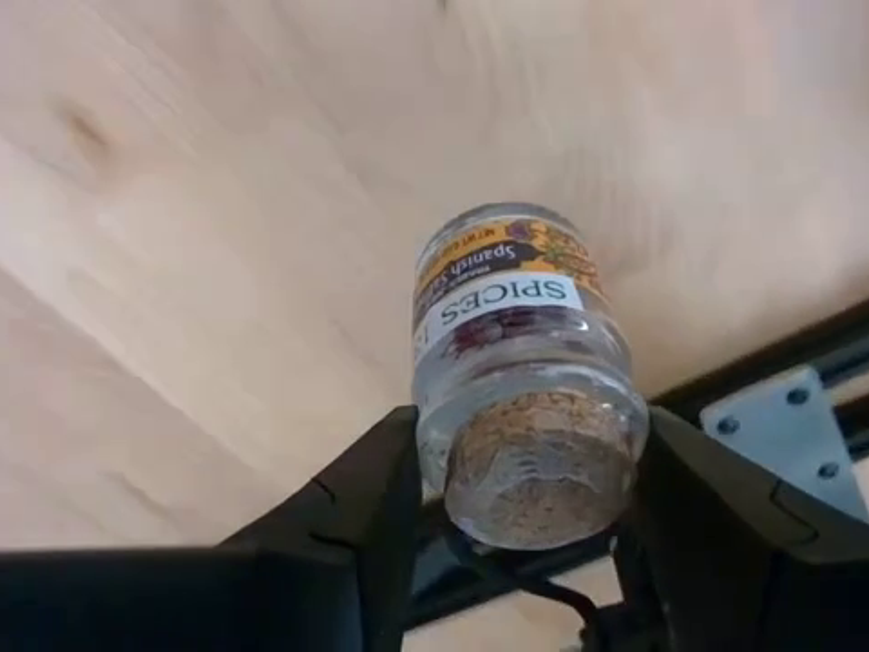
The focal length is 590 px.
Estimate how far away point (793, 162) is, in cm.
21.0
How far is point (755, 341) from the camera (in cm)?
25.4
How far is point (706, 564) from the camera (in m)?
0.072
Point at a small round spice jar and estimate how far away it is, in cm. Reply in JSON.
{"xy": [534, 422], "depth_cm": 8.2}
